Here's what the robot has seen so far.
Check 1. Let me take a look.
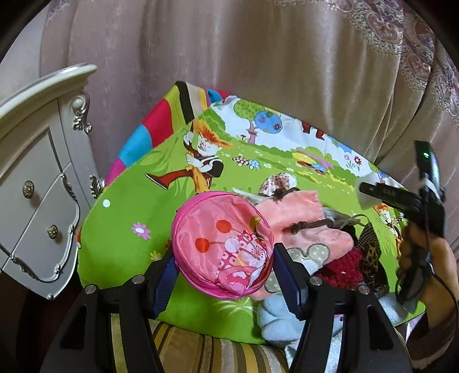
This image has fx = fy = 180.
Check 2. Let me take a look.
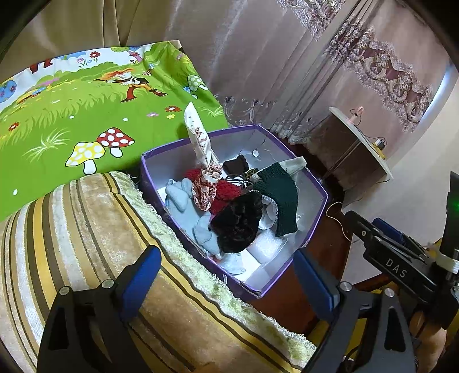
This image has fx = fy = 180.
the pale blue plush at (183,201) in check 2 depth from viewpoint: 23 cm
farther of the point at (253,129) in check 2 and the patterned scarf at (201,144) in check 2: The point at (253,129) in check 2
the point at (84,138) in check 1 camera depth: 28 cm
